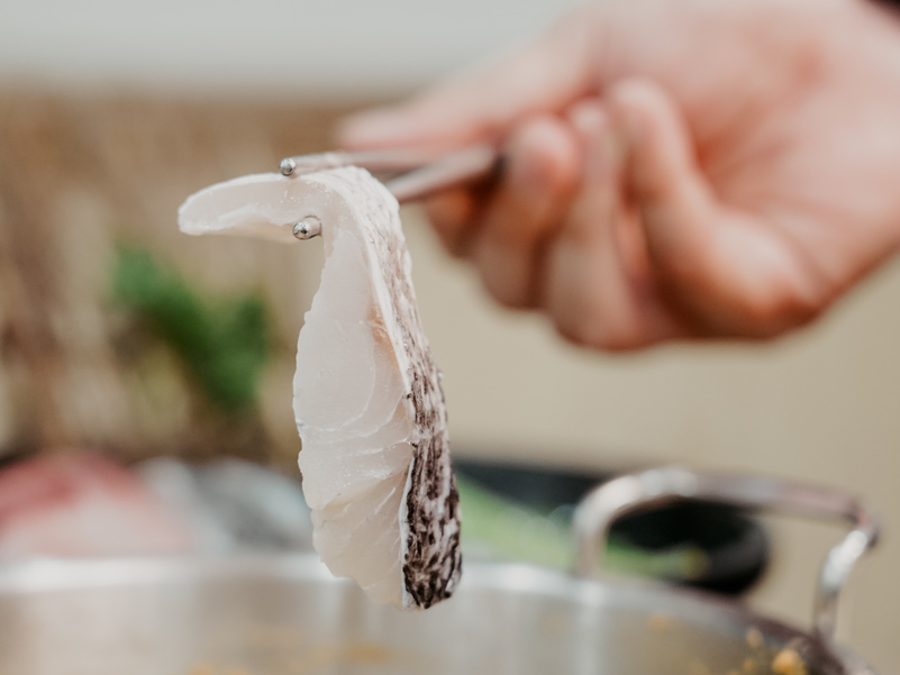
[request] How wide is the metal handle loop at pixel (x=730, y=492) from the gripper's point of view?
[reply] 4.2 cm
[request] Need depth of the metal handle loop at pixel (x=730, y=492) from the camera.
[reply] 39.6 cm
